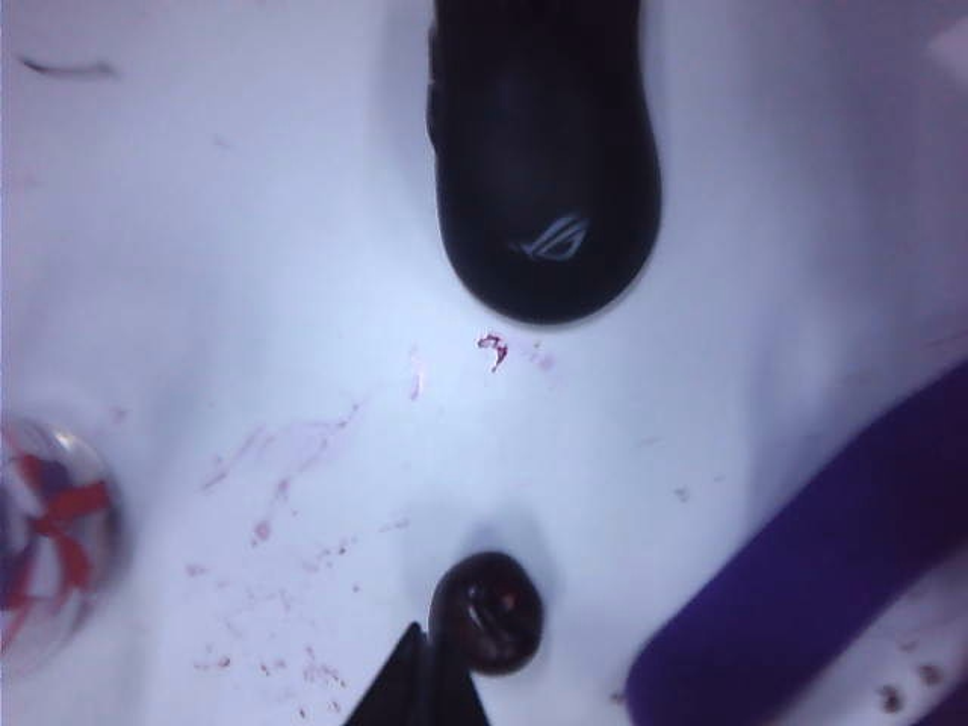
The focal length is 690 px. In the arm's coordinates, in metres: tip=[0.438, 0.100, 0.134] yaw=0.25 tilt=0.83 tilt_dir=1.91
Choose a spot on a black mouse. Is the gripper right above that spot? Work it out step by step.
Black mouse: pixel (539, 127)
Going straight down, the gripper lands at: (490, 595)
Gap right in the picture: about 0.012 m
Gap up in the picture: about 0.123 m
Picture right, in the arm's axes = (cos(yaw), sin(yaw)) = (cos(0.25), sin(0.25)) = (0.969, 0.247)
Picture up, in the arm's axes = (-sin(yaw), cos(yaw)) = (-0.247, 0.969)
Move = gap right * picture right + gap up * picture up = 0.012 * (0.969, 0.247) + 0.123 * (-0.247, 0.969) = (-0.019, 0.122) m
Target = tip + move = (0.438, 0.100) + (-0.019, 0.122) = (0.419, 0.222) m
Distance to move = sqrt((-0.019)^2 + 0.122^2) = 0.123 m
Lined up (within 0.02 m)? 0.123 >= 0.02, so no
